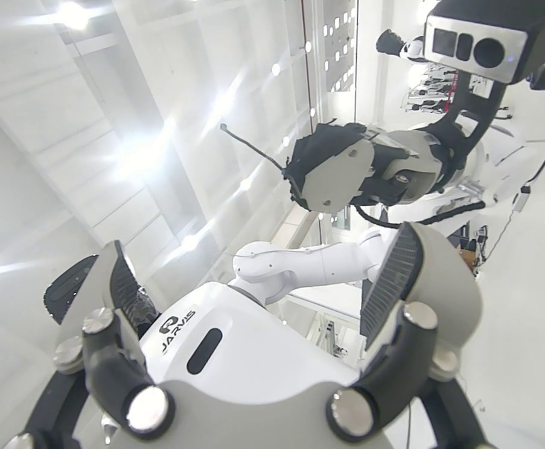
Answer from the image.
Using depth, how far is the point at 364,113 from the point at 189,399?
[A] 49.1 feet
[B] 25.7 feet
[B] 25.7 feet
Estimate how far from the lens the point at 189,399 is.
0.2 feet
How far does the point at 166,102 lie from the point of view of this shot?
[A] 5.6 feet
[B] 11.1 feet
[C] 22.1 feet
[B] 11.1 feet
